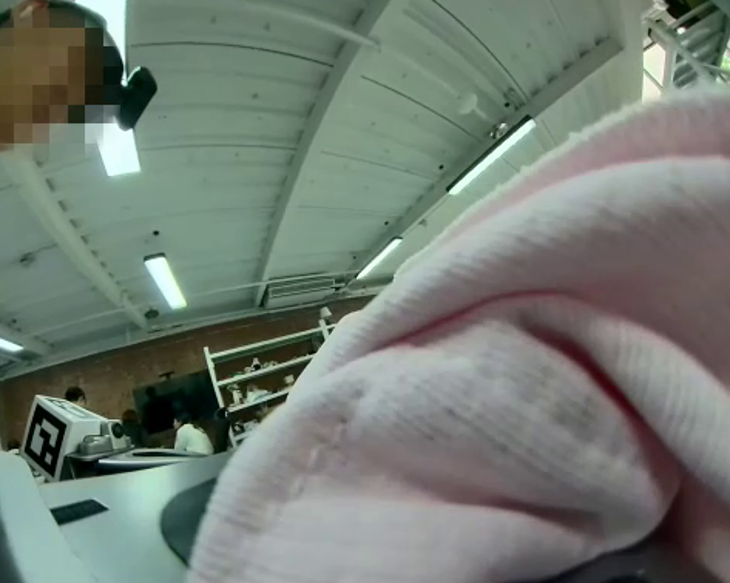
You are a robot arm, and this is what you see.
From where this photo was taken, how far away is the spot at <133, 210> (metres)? 1.719 m
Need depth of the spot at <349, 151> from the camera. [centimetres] 246.2 cm
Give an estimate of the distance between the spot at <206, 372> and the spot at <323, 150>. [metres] 3.955 m
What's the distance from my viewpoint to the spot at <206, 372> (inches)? 137.6 in
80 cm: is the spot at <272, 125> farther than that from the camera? Yes
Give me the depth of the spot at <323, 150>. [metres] 2.316 m
